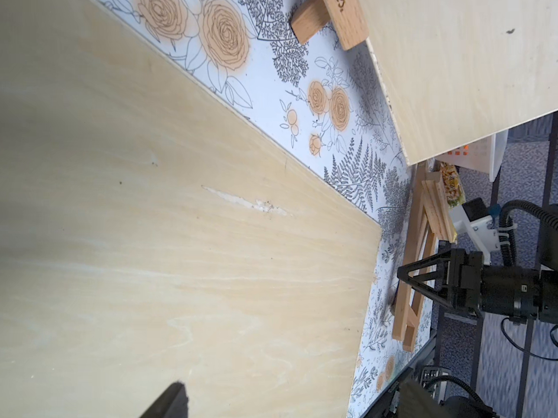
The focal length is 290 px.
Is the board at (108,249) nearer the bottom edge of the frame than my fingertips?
No.

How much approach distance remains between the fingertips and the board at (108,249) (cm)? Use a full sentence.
The forward offset of the board at (108,249) from the gripper's fingertips along the tool axis is 5.8 centimeters.

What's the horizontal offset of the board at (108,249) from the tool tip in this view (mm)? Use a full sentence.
To be in line with the board at (108,249), the fingertips should slide 87 millimeters left.

